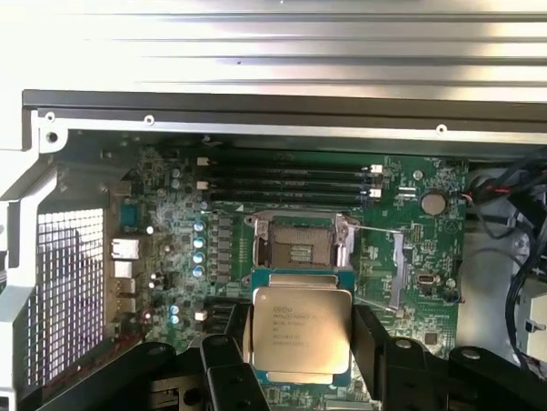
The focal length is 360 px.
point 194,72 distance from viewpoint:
33.7 cm
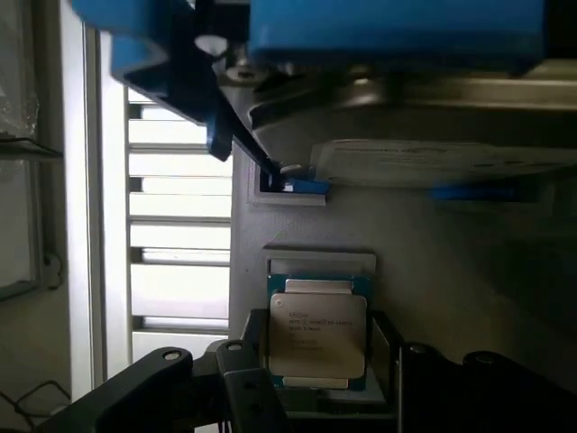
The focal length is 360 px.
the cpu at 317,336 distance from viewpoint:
14.1 cm
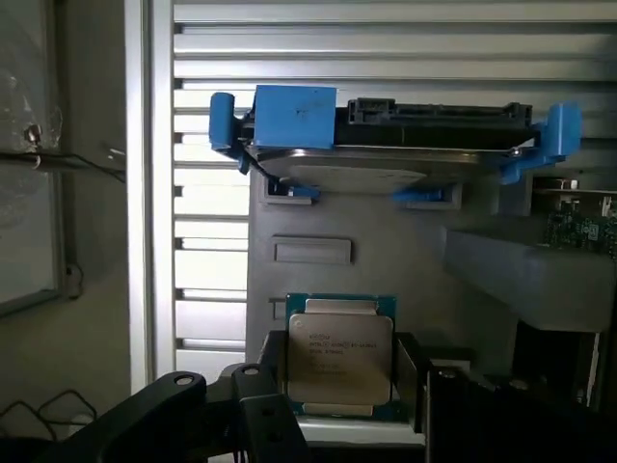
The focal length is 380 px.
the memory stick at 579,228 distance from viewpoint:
21.5 cm
